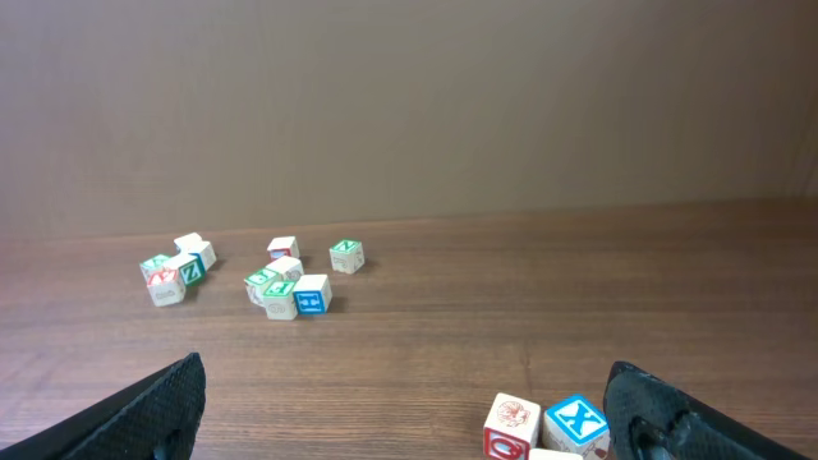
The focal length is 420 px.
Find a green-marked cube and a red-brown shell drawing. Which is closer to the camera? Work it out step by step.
Green-marked cube: at (265, 276), depth: about 45.6 cm
Red-brown shell drawing: at (513, 414), depth: about 26.8 cm
Compare the depths: 26.8 < 45.6
Closer: red-brown shell drawing
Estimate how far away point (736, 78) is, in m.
0.526
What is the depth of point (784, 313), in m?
0.370
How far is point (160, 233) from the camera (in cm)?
66.8
